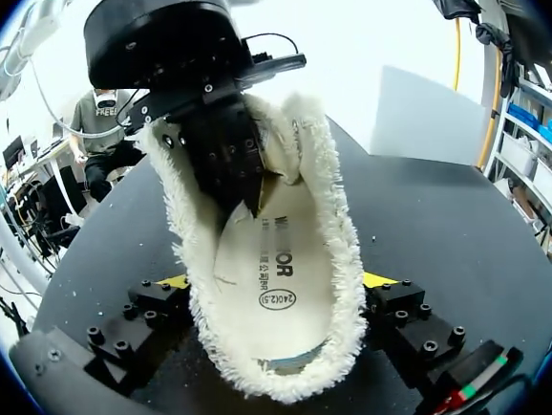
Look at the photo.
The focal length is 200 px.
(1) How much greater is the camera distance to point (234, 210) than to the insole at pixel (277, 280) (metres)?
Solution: around 0.045 m
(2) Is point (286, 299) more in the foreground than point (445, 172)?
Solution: yes
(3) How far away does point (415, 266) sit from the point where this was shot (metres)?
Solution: around 0.122 m
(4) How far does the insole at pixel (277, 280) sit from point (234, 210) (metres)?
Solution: around 0.065 m
